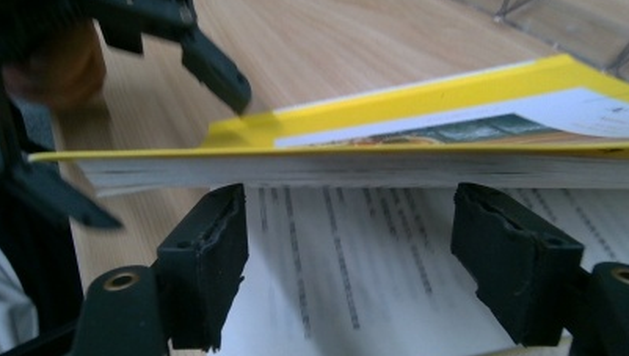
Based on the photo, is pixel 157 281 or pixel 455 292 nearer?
pixel 157 281

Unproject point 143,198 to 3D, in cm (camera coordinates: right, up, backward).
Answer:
(-9.7, -1.2, -19.5)

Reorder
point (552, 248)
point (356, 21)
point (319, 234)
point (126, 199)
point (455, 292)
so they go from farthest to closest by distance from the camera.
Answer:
point (356, 21)
point (126, 199)
point (319, 234)
point (455, 292)
point (552, 248)

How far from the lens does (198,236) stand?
0.069 meters

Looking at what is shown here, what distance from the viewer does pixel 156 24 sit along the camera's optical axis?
0.153m

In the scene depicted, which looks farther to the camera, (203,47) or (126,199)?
(126,199)

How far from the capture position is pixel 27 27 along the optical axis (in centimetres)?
13.7

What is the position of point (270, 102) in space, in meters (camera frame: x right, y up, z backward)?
(-0.029, 0.050, -0.229)

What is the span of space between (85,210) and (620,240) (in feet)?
0.748

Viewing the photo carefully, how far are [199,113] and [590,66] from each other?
10.08 inches

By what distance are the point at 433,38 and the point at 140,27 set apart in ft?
0.634

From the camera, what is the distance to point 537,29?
24.0 centimetres

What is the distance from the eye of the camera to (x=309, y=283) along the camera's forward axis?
0.158 m

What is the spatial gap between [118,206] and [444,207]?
178 millimetres

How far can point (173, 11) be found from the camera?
0.152m

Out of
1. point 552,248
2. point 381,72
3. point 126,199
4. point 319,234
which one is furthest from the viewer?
point 381,72

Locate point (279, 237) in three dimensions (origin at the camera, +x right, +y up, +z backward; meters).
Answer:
(-0.017, -0.030, -0.172)

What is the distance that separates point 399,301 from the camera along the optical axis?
149 mm

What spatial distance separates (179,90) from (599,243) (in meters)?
0.264

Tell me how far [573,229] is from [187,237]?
6.81 inches

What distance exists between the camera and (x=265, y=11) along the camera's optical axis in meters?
0.292

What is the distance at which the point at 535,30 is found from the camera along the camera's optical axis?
24.0 centimetres

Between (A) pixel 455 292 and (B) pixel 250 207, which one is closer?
(A) pixel 455 292
